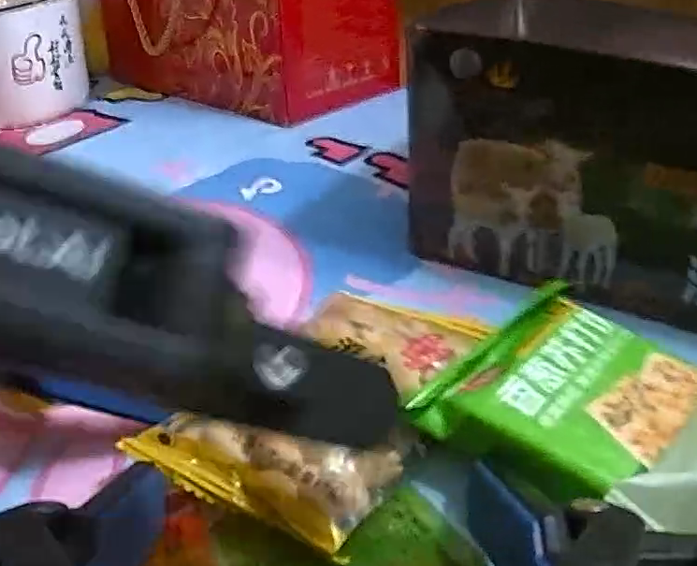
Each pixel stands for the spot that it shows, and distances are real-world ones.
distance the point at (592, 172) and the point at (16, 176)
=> About 17.7cm apart.
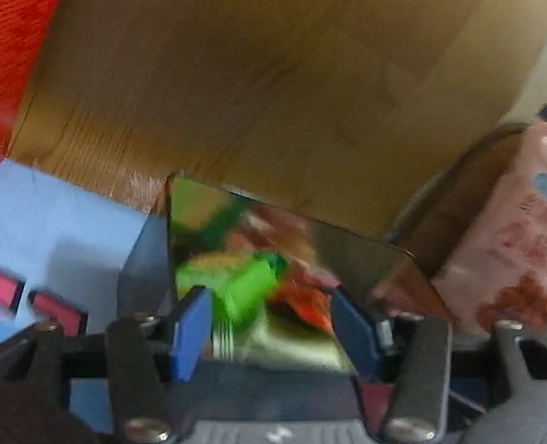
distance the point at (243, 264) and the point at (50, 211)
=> About 14.6cm apart.
